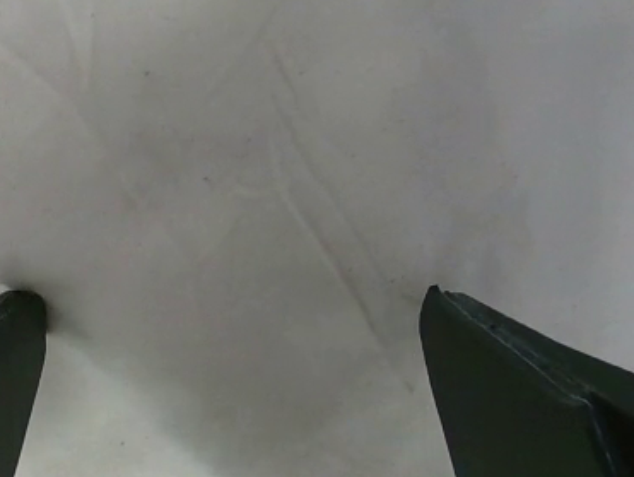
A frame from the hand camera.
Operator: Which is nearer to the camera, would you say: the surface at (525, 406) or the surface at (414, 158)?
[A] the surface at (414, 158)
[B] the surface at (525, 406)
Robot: B
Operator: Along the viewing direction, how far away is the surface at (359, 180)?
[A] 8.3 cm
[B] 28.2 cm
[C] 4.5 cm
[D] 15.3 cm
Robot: D
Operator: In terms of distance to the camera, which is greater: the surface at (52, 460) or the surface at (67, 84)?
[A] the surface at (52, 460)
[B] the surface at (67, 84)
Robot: A
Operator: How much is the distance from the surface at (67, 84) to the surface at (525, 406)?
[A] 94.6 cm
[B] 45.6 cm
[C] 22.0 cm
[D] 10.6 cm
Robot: D
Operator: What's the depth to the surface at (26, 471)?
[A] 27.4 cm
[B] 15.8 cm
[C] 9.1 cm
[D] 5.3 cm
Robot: B
